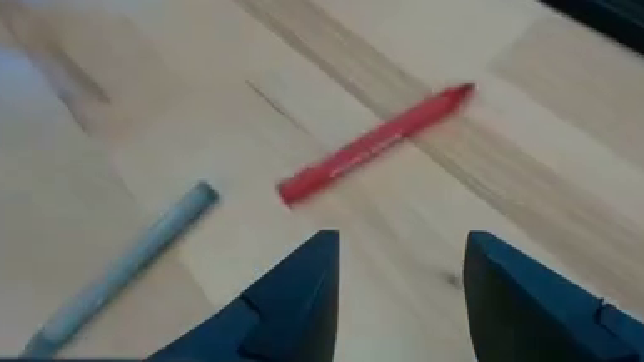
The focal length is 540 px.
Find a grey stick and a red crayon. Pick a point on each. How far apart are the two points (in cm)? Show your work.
Grey stick: at (127, 266), depth ≈ 19.5 cm
Red crayon: at (377, 144), depth ≈ 20.9 cm
Gap across the image ≈ 10.2 cm
Depth gap = 20.9 − 19.5 = 1.4 cm
Straight-line distance = √(gap across the image² + depth gap²) = √(10.2² + 1.4²) = 10.3 cm
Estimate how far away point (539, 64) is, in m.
0.222
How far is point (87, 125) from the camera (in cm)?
24.0
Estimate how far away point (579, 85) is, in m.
0.213
